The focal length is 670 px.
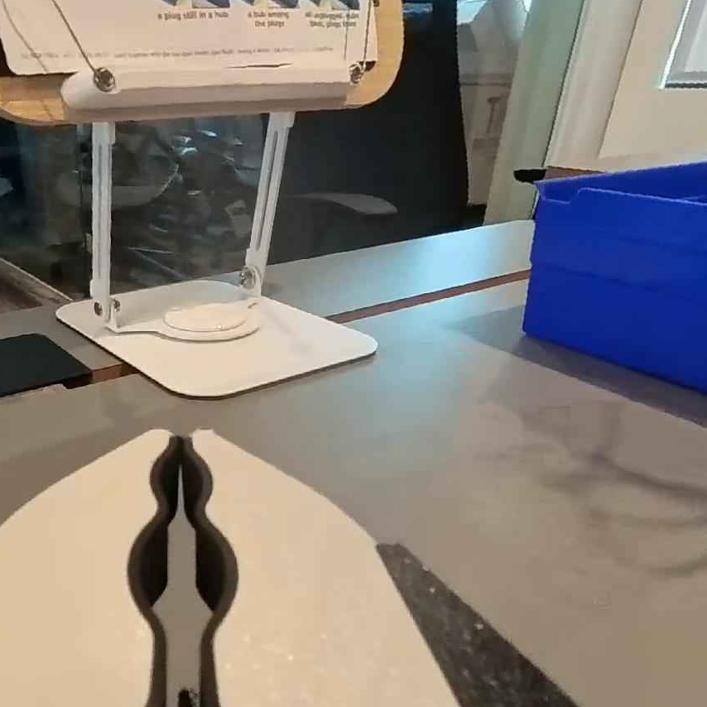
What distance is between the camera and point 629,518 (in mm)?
323

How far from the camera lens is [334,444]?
361 mm

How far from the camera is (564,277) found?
52.1 centimetres

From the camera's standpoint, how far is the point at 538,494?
33.5 cm

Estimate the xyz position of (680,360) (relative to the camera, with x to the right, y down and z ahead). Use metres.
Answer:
(0.183, 0.016, 0.469)

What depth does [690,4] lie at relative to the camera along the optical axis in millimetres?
4299

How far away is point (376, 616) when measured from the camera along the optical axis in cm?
8.3

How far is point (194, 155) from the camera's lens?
11.869 ft

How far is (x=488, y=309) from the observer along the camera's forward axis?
0.608 m

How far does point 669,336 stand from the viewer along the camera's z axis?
47.3 cm
